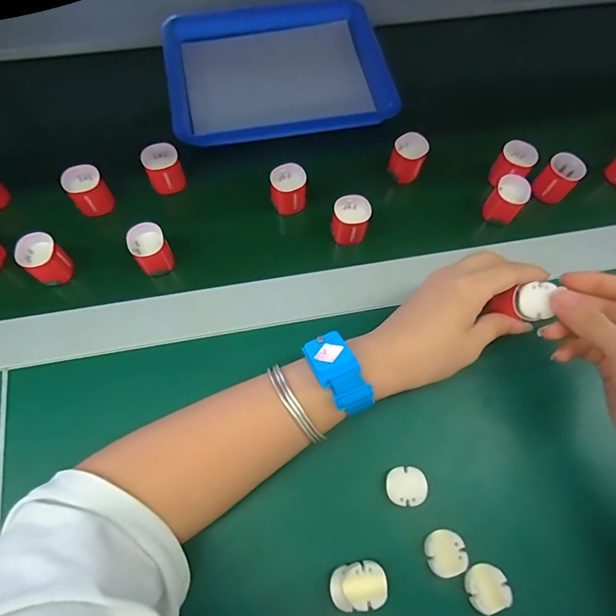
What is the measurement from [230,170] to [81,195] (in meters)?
0.134

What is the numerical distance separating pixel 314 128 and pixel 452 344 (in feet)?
0.869

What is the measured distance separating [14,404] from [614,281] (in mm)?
430

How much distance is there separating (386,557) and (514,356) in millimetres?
180

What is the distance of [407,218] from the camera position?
44.9cm

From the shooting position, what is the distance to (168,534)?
9.49 inches

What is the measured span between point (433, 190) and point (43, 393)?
0.388m

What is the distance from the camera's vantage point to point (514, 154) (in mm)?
405

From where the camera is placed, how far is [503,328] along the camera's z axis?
1.019 feet

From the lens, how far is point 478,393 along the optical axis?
339 mm

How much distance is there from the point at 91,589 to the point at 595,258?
429 mm

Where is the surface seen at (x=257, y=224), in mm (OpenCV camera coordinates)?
(-49, -81, 425)

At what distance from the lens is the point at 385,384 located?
0.282 m

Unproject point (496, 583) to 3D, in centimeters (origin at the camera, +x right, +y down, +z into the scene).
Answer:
(12.2, 17.7, 28.0)

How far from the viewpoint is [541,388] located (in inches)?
13.66

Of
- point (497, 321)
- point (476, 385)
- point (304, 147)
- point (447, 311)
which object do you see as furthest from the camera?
point (304, 147)

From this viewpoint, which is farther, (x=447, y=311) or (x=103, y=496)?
(x=447, y=311)

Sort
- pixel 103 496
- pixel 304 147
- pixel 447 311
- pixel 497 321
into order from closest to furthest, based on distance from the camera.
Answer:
pixel 103 496 < pixel 447 311 < pixel 497 321 < pixel 304 147

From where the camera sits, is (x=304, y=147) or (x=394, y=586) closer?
(x=394, y=586)

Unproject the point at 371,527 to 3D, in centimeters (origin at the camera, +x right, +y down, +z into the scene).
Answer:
(4.3, 14.8, 29.3)

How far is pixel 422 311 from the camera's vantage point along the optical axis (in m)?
0.281

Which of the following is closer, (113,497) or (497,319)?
(113,497)

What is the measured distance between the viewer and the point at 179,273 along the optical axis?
1.318ft
